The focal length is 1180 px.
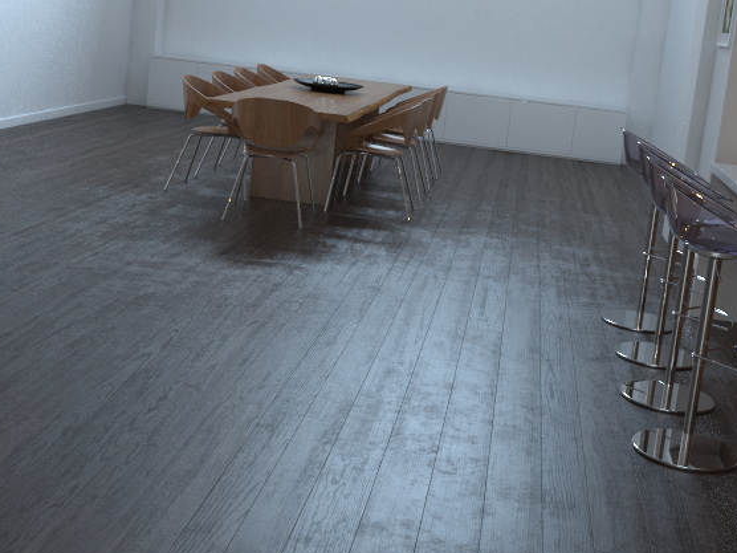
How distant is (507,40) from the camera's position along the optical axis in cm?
1360

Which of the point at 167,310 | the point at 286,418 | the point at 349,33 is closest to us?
the point at 286,418

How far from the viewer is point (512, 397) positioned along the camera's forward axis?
15.7 ft

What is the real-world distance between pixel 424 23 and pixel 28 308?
9.18 metres

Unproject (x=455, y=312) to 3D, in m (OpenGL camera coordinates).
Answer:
(0.45, -0.18, -6.04)

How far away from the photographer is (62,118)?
1206cm

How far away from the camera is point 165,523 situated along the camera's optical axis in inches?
134

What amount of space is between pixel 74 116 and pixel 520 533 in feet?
32.2

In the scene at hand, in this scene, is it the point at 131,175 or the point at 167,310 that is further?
the point at 131,175

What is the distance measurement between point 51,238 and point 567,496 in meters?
3.90

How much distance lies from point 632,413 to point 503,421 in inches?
23.8

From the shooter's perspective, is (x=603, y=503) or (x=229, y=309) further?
(x=229, y=309)

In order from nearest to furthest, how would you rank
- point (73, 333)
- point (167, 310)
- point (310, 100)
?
point (73, 333) < point (167, 310) < point (310, 100)

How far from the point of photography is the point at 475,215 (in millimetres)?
8959

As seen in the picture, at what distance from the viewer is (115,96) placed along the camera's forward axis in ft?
45.1

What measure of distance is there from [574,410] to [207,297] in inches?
79.1

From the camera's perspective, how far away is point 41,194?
315 inches

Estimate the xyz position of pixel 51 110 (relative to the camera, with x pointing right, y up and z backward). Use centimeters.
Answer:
(-319, 167, -1191)

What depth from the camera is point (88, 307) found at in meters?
5.46

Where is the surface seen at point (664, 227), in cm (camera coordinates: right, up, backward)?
(226, 37, -888)

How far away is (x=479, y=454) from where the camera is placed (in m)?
4.15

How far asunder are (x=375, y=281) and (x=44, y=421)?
108 inches
